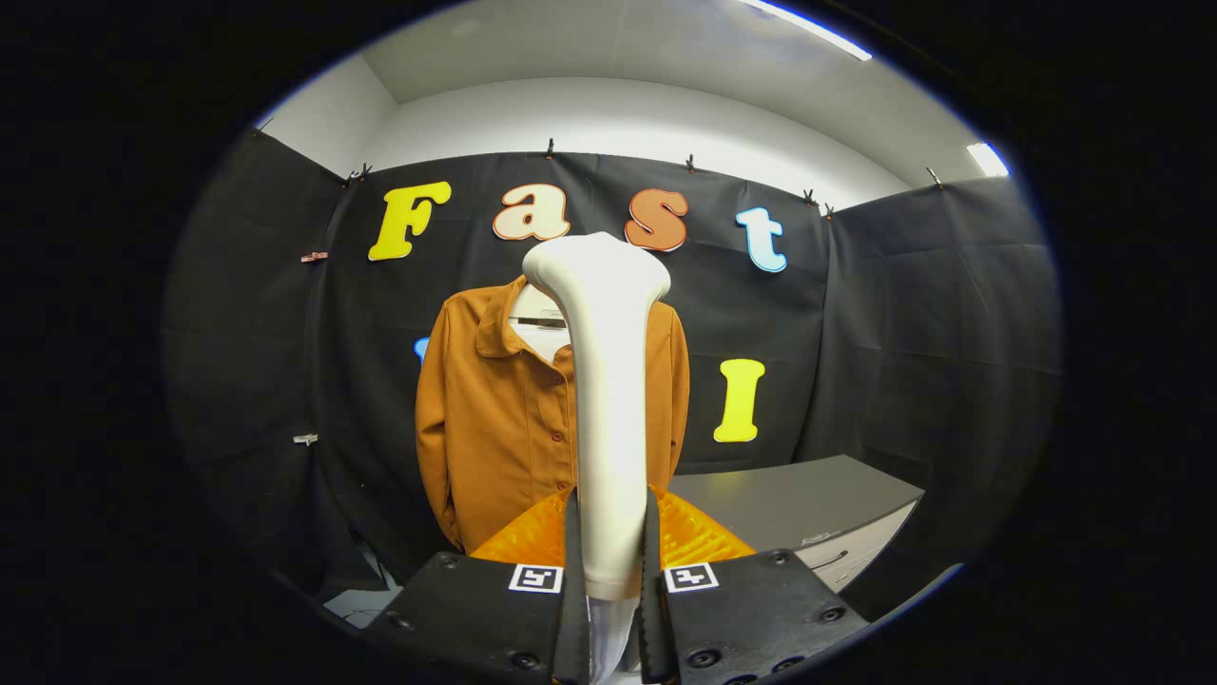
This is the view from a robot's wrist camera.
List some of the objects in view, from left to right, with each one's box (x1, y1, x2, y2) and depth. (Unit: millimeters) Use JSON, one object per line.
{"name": "black curtain", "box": [320, 152, 828, 577], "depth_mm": 761}
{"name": "yellow letter", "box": [368, 182, 452, 261], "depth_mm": 770}
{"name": "brown button-up shirt", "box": [415, 276, 689, 551], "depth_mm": 439}
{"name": "yellow letter", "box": [493, 184, 570, 241], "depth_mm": 857}
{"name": "clothes hanger", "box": [509, 284, 567, 328], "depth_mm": 473}
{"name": "gray cabinet", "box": [670, 455, 923, 592], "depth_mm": 371}
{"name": "yellow letter", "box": [714, 359, 765, 442], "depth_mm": 975}

